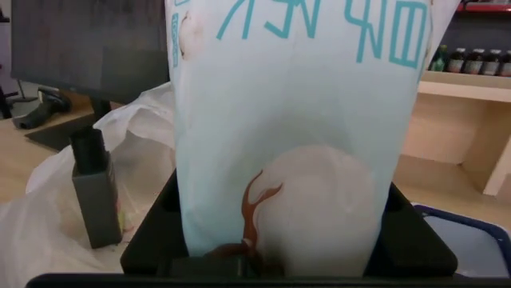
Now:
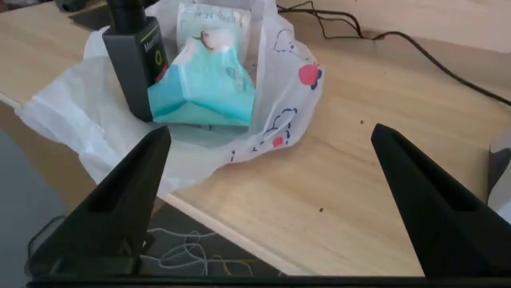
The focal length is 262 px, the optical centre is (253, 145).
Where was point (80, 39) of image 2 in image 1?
[35, 159]
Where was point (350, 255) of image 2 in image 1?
out of view
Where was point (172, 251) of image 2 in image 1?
out of view
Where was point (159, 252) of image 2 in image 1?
out of view
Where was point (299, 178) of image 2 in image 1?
out of view
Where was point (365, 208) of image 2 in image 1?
out of view
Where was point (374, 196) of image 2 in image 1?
out of view
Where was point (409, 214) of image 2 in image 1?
on the gripper
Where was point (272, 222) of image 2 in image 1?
out of view
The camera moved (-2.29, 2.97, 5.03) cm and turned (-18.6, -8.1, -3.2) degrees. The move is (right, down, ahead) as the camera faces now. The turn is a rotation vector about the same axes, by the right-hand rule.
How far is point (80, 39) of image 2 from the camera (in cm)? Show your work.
Match in image 1: (35, 159)
Lens distortion: small
With the camera's turn undone = (35, 159) rotated by (18.6, 8.1, 3.2) degrees = (86, 64)
Disparity in y = 64 - 39 = 25 px
Pixels from centre = 64 - 145 = -81 px
Depth = (focal length * move down - pixels from centre * move ahead) / disparity = (262 * 2.97 - (-81) * 5.03) / 25 = (778.14 - (-407.43)) / 25 = 1185.57 / 25 = 47.4 cm
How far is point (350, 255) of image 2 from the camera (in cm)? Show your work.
Match in image 1: out of view, so can't triangulate
Depth ~ 18.6 cm
